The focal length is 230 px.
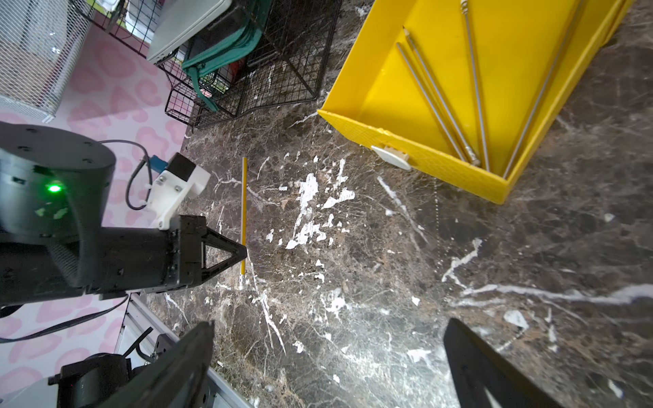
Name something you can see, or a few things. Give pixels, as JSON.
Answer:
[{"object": "yellow drawer", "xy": [441, 166]}]

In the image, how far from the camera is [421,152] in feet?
0.599

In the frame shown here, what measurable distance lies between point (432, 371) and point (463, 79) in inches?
10.13

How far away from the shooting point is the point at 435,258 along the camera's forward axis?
213 mm

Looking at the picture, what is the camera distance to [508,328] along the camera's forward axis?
17.4cm

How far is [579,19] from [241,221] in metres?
0.436

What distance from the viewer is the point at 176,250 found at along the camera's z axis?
0.216 meters

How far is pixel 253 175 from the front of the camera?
0.400 m

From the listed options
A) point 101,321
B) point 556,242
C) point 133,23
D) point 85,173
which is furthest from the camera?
point 101,321

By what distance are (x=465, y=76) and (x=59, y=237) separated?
364 mm

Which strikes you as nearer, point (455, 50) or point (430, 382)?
point (430, 382)

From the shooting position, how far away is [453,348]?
8.8cm

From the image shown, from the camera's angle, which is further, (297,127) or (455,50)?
(297,127)

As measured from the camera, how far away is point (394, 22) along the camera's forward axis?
266 mm

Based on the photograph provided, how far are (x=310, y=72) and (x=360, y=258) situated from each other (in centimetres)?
28.9

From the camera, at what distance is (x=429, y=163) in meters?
0.196

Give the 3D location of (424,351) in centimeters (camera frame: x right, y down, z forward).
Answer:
(8.9, 12.0, 20.1)

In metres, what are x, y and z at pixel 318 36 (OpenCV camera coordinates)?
(-0.008, -0.264, 0.384)
